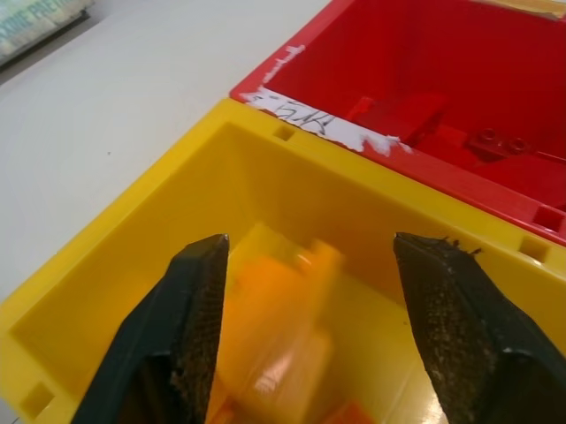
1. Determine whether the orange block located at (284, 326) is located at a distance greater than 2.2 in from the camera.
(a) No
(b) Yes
(b) Yes
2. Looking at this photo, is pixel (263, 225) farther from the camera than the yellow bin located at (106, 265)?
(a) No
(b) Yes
(b) Yes
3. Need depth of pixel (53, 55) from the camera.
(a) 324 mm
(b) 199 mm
(a) 324 mm
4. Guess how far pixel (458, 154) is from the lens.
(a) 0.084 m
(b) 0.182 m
(b) 0.182 m
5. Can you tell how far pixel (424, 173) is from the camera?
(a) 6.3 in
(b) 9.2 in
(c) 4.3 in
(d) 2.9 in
(c) 4.3 in
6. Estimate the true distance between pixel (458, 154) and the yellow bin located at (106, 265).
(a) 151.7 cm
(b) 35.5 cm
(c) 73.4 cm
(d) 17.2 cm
(d) 17.2 cm
